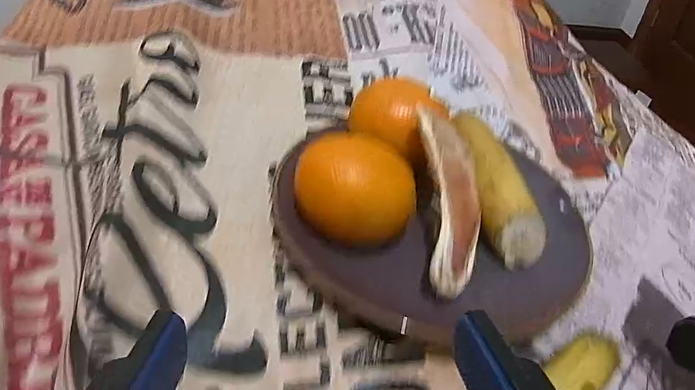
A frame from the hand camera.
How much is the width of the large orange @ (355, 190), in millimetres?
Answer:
61
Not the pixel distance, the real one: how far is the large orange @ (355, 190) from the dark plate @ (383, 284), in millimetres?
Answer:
48
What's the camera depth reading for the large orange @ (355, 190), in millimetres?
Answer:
208
